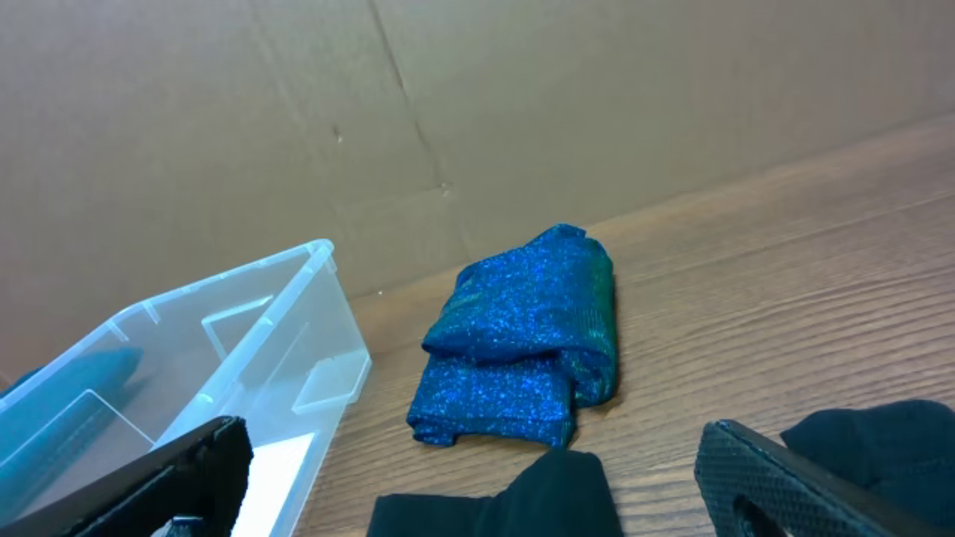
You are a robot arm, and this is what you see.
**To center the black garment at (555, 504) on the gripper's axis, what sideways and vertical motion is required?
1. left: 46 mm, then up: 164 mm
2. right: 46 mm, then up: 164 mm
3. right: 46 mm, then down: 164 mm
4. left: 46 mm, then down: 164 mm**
3.

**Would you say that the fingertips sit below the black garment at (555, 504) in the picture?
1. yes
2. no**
2.

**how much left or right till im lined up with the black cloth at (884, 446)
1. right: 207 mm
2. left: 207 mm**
1.

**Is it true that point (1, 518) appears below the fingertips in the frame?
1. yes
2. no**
1.

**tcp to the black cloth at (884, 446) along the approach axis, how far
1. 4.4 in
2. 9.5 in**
1.

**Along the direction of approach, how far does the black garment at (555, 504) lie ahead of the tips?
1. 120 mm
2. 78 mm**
1.

